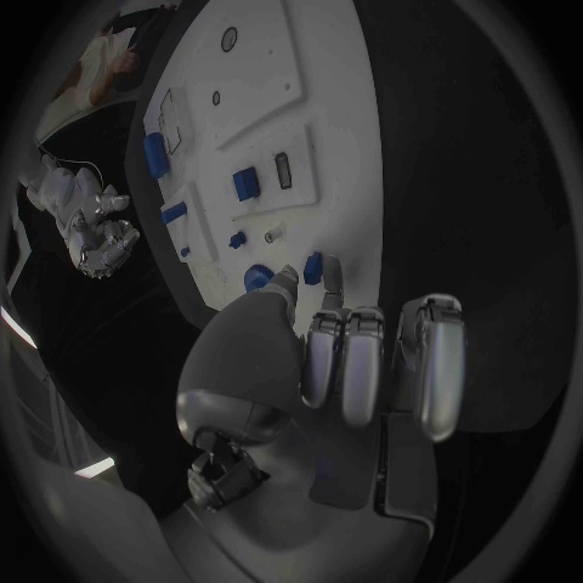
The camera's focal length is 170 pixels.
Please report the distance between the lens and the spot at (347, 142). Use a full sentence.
Along the camera's viewing axis, the spot at (347, 142) is 3.8 inches out.
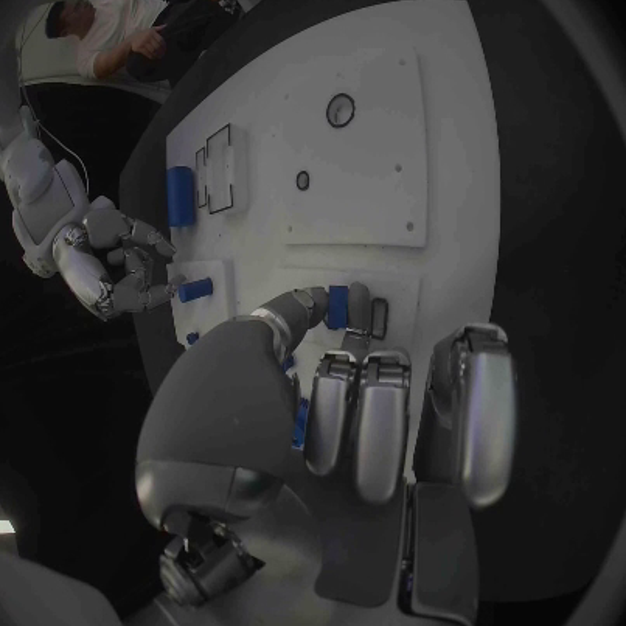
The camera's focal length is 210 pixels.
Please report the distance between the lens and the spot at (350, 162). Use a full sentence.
Along the camera's viewing axis, the spot at (350, 162) is 5.2 inches out.
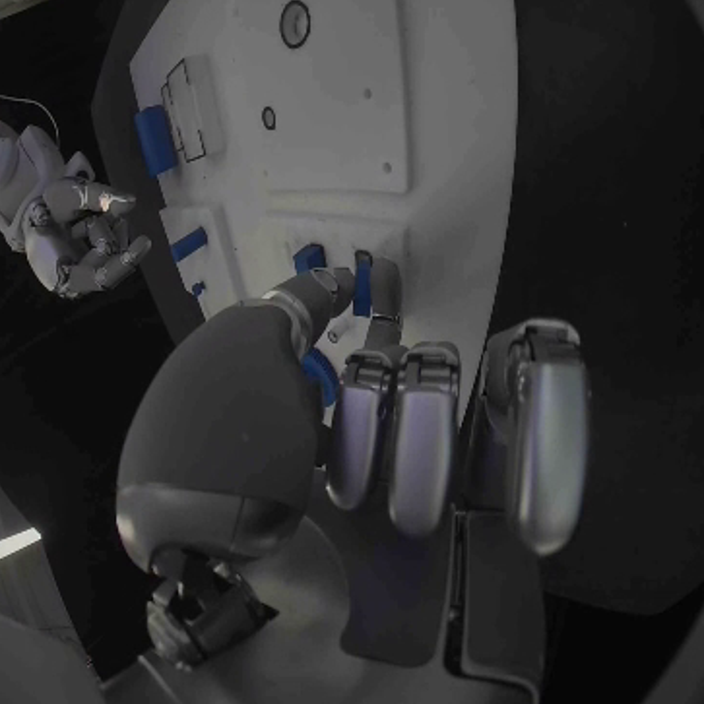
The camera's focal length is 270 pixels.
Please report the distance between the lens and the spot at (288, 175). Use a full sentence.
Along the camera's viewing axis, the spot at (288, 175) is 5.9 inches out.
